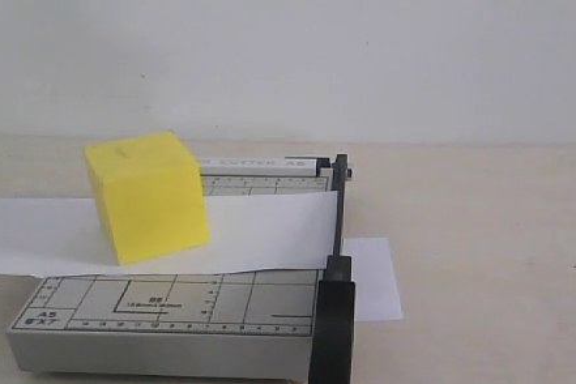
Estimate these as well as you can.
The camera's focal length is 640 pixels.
Width-wise, the yellow cube comes in at 6.5 centimeters.
The depth of the yellow cube is 39.7 centimeters.
